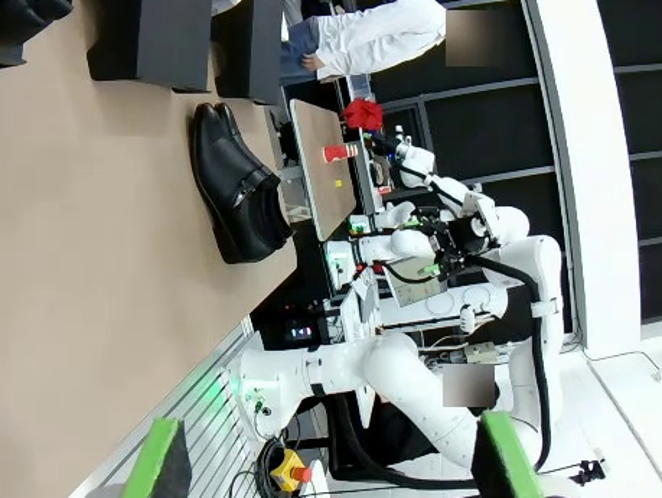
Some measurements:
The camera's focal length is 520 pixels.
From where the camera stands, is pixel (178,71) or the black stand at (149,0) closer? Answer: The black stand at (149,0).
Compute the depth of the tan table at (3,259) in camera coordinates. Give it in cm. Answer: 38.6cm.
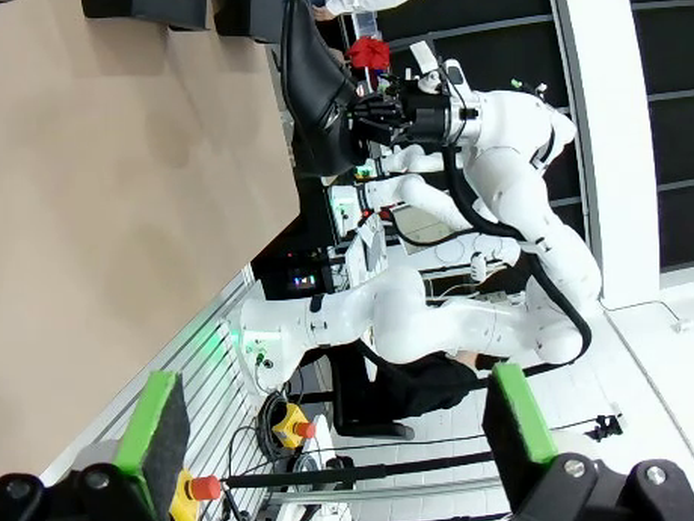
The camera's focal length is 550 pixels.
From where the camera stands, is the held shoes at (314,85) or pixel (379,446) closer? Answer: The held shoes at (314,85).
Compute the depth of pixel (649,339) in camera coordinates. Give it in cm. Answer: 338.6cm.
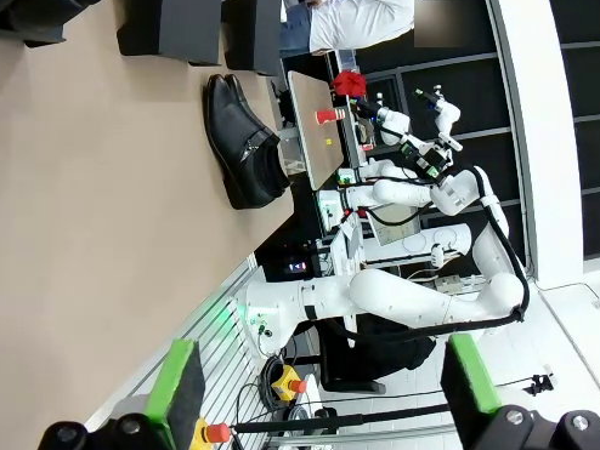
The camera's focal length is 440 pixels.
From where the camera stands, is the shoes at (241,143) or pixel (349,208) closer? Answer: The shoes at (241,143).
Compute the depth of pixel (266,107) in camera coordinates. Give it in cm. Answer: 117.5cm.
